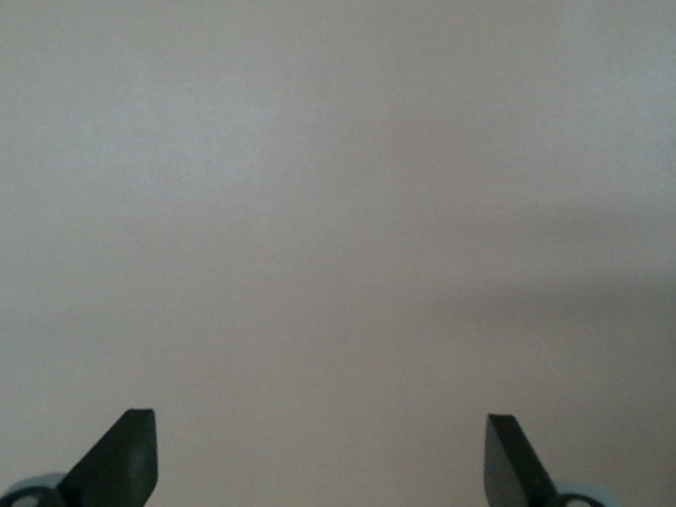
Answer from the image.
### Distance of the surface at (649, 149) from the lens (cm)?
56.7 cm

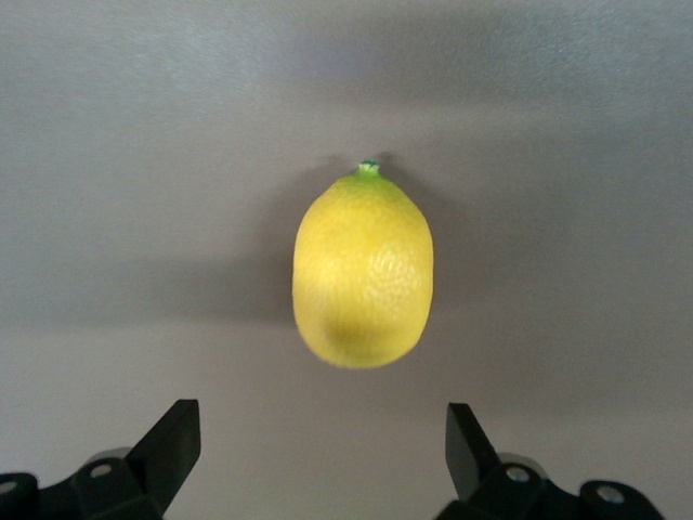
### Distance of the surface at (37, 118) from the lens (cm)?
18.3 cm

